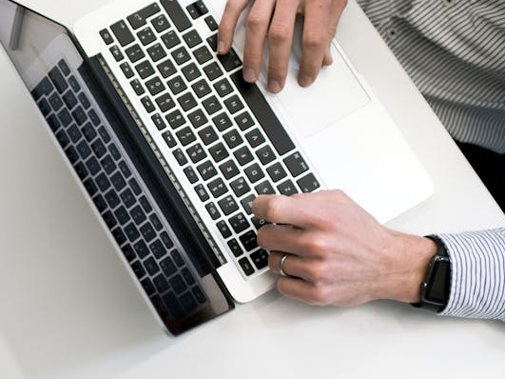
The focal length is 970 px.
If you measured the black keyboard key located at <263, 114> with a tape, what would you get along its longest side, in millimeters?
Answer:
Approx. 91mm
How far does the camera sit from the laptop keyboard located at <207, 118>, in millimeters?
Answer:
Approx. 919mm
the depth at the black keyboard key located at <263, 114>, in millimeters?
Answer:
Approx. 926mm
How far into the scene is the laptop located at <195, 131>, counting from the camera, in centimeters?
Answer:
Approx. 91.3cm
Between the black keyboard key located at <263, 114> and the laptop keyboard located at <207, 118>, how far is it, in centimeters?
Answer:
Approx. 5.5cm
